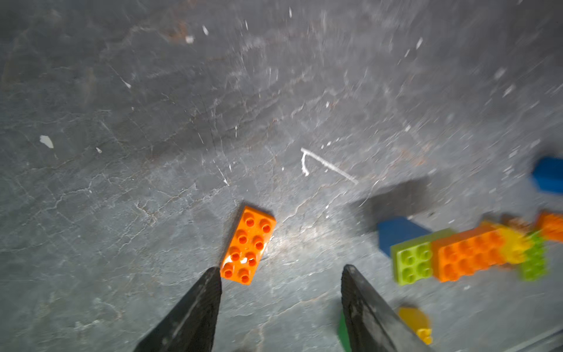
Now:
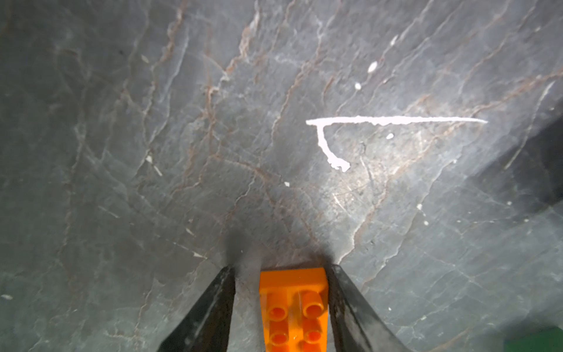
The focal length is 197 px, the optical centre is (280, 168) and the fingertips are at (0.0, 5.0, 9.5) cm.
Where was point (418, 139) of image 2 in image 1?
[334, 177]
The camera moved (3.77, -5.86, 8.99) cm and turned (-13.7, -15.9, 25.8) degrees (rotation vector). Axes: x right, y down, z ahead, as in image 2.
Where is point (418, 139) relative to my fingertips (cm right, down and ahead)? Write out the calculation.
Same point in image 1: (334, 177)
Lens distortion: small
Without the rotation = (334, 177) rotated by (13.7, 15.9, -25.8) degrees = (388, 86)
Shift in y = 86 − 139 = -53 px
Pixels from centre = 86 − 168 = -82 px
Depth = (focal length × move down − pixels from centre × move ahead) ÷ shift = (197 × (-5.86) − (-82) × 8.99) ÷ (-53) = (-1154.42 − (-737.18)) ÷ (-53) = -417.24 ÷ (-53) = 7.9 cm
Right of the camera = (x − centre x) × depth ÷ focal length = (418 − 280) × 7.9 ÷ 197 = 5.5 cm
Down from the camera = (y − centre y) × depth ÷ focal length = (139 − 168) × 7.9 ÷ 197 = -1.2 cm
Offset = (right, down, depth) − fingertips = (5.5, -1.2, 7.9) − (0.0, 5.0, 9.5) = (5.5, -6.2, -1.6) cm
Between the fingers? no
